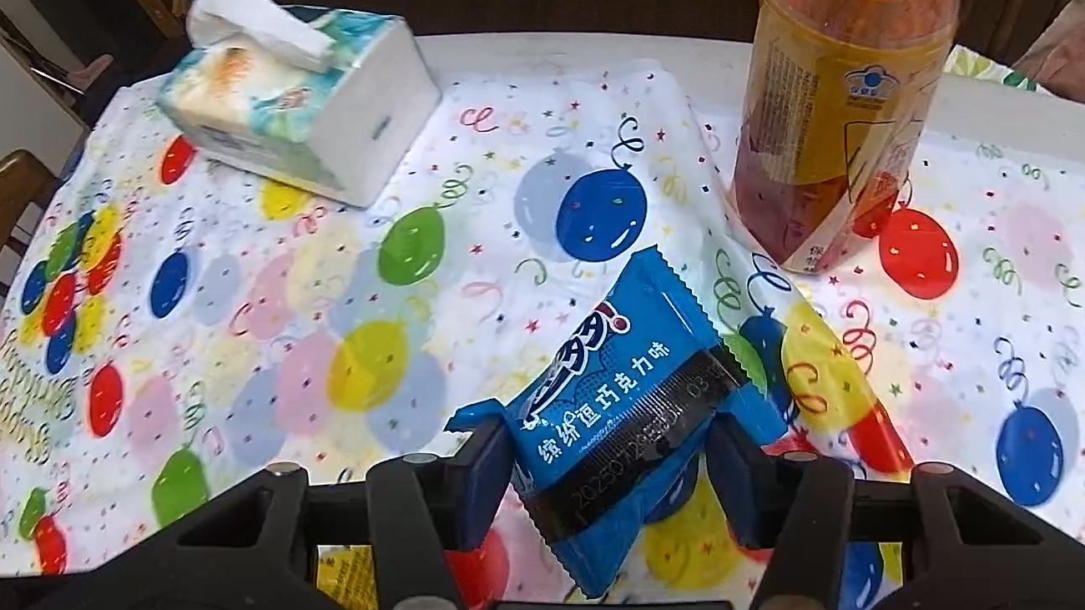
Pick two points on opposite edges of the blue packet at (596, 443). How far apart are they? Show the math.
Real size ~ 6.2 cm
Opposite edges: (525, 508), (720, 333)
Apparent size = sqrt((720 - 525)**2 + (508 - 333)**2) = 262 px
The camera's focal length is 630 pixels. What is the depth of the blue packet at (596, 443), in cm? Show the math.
Distance = focal length * real size / apparent size = 630 * 6.2 / 262 = 14.9 cm
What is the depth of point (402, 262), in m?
0.30
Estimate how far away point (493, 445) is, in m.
0.12
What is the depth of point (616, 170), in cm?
30.6
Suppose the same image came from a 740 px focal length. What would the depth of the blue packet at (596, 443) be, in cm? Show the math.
Distance = focal length * real size / apparent size = 740 * 6.2 / 262 = 17.5 cm
